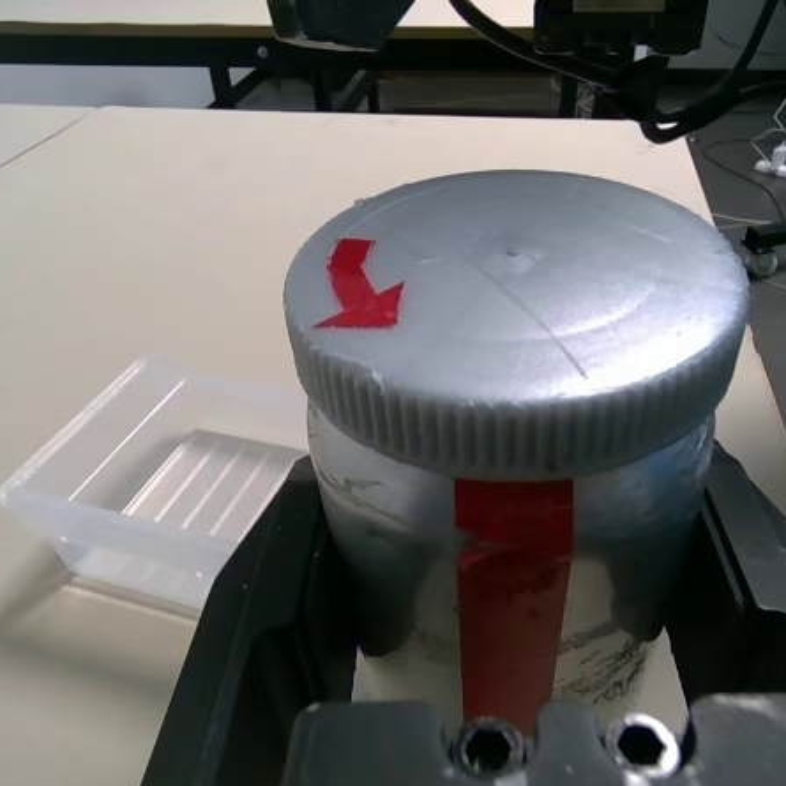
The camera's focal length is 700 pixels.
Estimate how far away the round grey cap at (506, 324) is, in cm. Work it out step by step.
Actual span ≈ 5.0 cm
Opposite edges: (288, 324), (744, 324)
Span in the image = 744 − 288 = 456 px
Depth = focal length × actual span ÷ span in the image = 700 × 5.0 ÷ 456 = 7.7 cm
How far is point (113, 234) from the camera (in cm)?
48.7
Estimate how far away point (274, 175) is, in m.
0.582
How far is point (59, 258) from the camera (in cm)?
45.5
